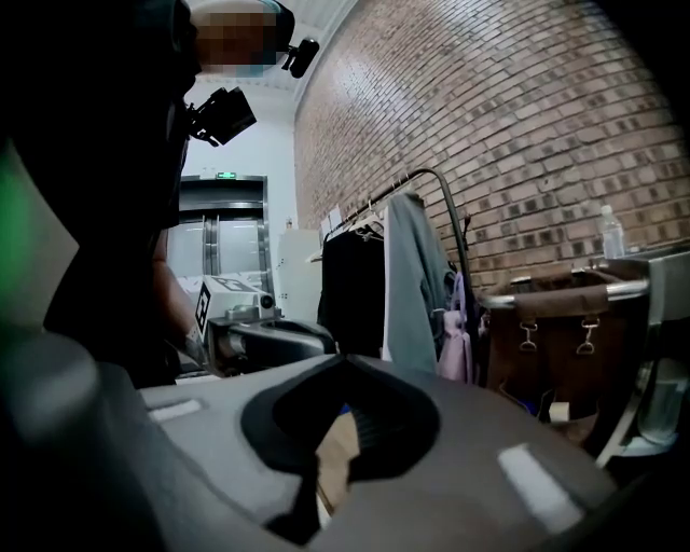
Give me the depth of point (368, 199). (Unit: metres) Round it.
1.1 m
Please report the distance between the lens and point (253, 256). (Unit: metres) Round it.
2.4 m
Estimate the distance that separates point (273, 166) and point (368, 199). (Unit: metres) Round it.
2.4 m
